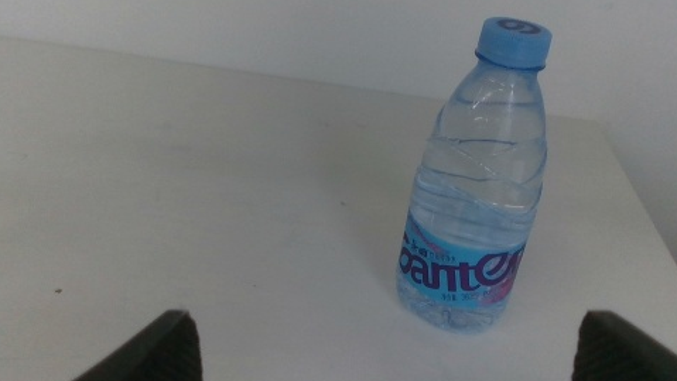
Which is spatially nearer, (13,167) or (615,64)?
(13,167)

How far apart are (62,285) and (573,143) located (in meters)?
0.455

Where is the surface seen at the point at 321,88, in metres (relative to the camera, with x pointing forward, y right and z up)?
(0.630, -0.017, 0.101)

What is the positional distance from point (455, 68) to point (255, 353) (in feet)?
1.277

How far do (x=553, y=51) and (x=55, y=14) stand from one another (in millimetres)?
476

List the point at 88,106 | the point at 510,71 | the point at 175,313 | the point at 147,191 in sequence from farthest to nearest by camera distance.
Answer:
1. the point at 88,106
2. the point at 147,191
3. the point at 510,71
4. the point at 175,313

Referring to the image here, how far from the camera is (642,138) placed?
24.95 inches

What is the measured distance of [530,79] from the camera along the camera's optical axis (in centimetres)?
27.7

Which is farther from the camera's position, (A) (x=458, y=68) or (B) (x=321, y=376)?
(A) (x=458, y=68)

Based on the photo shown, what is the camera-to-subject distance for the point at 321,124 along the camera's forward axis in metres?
0.557

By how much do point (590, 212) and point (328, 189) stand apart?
20.0 cm

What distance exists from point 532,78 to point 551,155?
0.309 m

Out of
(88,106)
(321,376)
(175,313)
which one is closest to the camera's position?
(175,313)

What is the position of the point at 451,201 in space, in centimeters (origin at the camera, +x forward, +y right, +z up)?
(30.8, 5.5, -0.5)

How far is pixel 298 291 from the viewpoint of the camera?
36.4 cm

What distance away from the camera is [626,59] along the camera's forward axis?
0.596m

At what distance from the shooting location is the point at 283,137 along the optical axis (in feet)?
1.735

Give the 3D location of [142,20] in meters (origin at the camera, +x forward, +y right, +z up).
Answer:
(0.615, -0.188, 0.163)

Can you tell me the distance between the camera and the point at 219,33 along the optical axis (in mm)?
615

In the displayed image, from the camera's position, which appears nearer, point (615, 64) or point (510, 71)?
point (510, 71)

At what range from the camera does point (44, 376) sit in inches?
11.53

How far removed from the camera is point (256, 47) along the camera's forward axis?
0.619 meters

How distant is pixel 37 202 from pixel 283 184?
16.0cm
